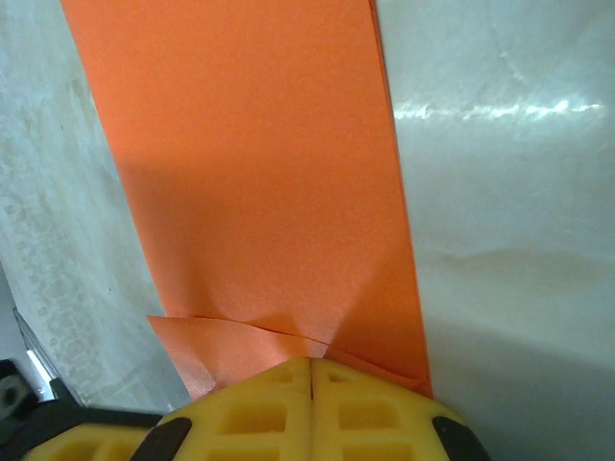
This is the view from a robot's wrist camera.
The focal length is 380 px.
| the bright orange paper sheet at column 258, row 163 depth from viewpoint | 9cm. |
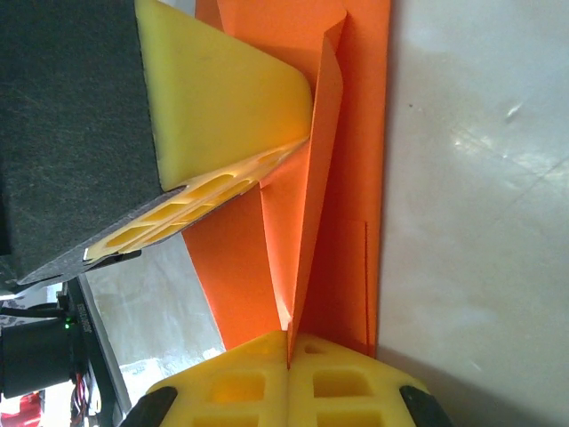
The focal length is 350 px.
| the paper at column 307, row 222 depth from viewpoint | 8cm. |
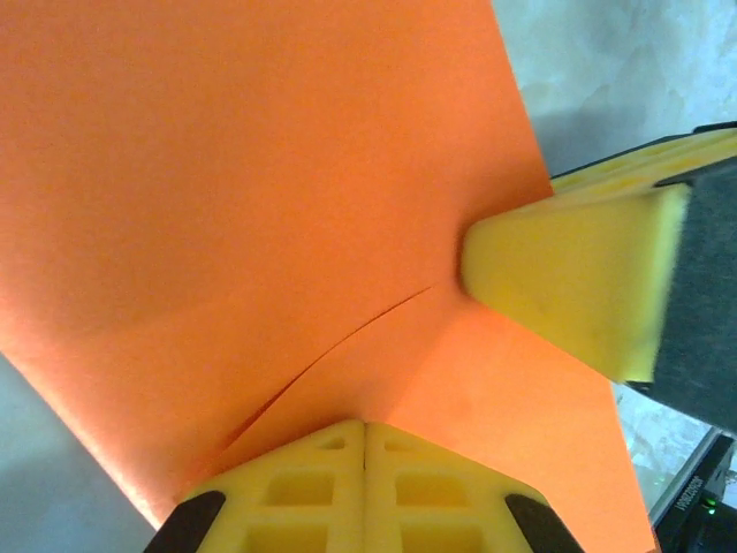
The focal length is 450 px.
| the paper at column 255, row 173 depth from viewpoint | 7cm. |
